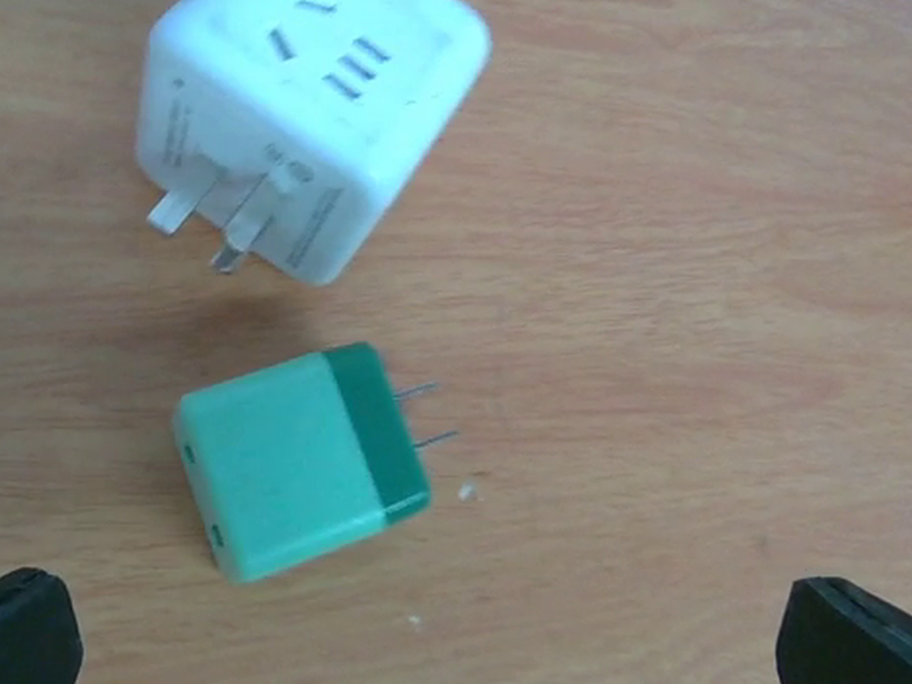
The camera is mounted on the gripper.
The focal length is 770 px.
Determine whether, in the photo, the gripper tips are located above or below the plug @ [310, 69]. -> Below.
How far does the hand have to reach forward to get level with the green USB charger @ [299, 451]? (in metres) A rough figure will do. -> 0.06 metres.
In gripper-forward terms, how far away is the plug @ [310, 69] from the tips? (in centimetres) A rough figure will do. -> 9 centimetres.
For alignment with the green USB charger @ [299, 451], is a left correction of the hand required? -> Yes.
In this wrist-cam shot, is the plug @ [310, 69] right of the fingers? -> No.
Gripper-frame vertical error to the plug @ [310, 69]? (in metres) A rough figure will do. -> Up 0.06 metres.
